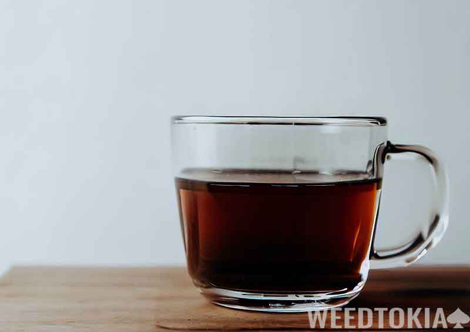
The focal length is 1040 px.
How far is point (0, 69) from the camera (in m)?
0.585
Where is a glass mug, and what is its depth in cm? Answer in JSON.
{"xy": [289, 208], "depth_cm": 41.7}
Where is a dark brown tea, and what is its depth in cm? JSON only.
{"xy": [276, 230], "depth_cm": 41.9}
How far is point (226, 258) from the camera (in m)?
0.428
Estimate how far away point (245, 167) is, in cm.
43.0
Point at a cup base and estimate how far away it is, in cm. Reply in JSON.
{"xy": [280, 300], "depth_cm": 42.7}
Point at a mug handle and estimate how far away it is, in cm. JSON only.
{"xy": [436, 219], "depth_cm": 45.5}
